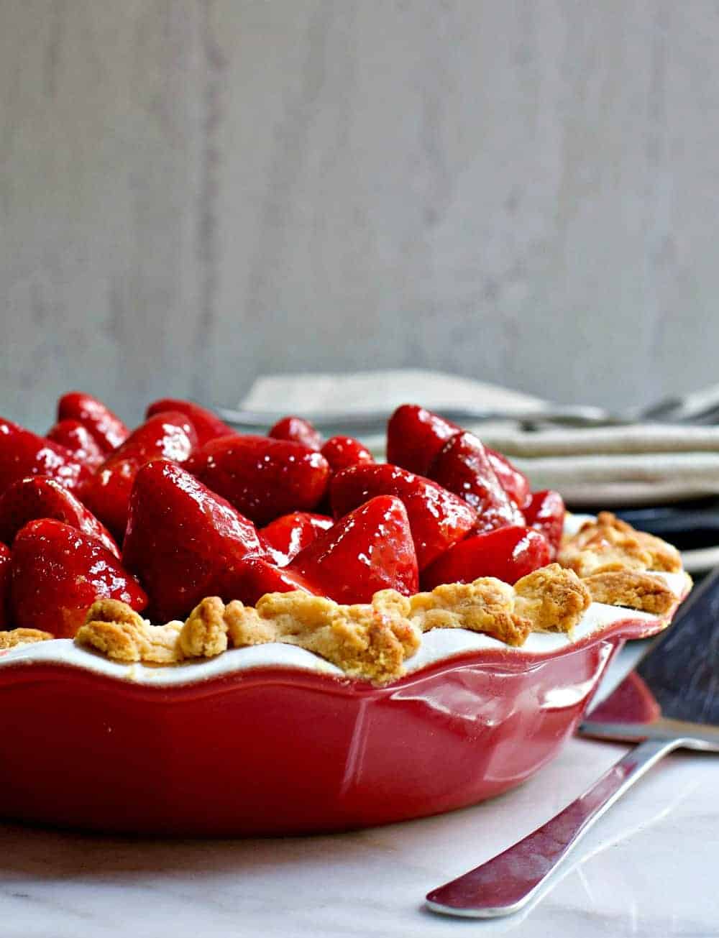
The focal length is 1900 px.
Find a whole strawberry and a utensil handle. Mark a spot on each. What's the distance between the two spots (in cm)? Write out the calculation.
Whole strawberry: at (184, 540), depth ≈ 57.1 cm
Utensil handle: at (543, 845), depth ≈ 55.4 cm
Difference across the image ≈ 13.8 cm
Depth difference = 57.1 − 55.4 = 1.7 cm
Straight-line distance = √(difference across the image² + depth difference²) = √(13.8² + 1.7²) = 13.9 cm
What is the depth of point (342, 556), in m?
0.566
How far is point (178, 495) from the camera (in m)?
0.577
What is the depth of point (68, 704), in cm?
52.5
